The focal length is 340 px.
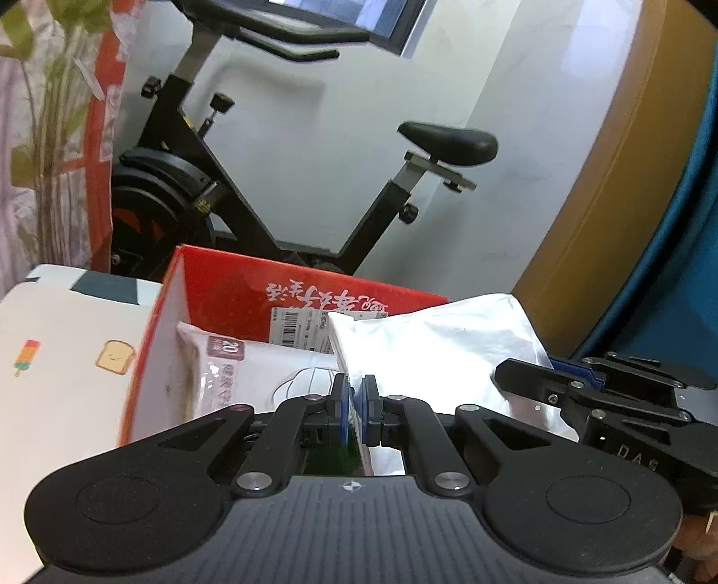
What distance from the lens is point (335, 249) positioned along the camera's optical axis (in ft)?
3.81

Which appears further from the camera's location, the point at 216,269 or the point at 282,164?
the point at 282,164

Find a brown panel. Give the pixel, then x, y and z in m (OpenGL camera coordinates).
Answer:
(606, 179), at (0.491, 0.238, -0.478)

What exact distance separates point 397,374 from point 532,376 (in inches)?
2.92

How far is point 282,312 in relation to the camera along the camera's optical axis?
0.35 meters

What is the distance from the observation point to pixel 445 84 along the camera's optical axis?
0.88 m

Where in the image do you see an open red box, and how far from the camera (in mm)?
[314,292], 343 mm

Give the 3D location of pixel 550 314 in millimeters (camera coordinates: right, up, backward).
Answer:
(449, -25, -668)

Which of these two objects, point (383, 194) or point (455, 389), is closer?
point (455, 389)

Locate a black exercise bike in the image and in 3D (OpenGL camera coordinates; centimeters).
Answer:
(229,200), at (-29.1, 24.2, -72.7)

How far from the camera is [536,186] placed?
669 millimetres

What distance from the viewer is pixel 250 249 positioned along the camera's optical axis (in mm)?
809

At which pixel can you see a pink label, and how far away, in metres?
(226,348), 0.252 metres

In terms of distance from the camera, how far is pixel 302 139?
925mm

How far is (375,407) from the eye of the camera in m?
0.11

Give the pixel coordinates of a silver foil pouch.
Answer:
[440, 346]

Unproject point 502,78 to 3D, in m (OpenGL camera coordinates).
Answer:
(0.469, 0.701, -0.798)

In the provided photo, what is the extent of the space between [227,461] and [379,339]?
12.5 centimetres

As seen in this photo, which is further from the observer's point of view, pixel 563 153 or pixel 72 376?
pixel 563 153

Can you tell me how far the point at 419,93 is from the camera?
2.920ft

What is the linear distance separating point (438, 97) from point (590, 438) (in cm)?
108.5

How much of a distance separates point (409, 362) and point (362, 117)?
94.8 centimetres
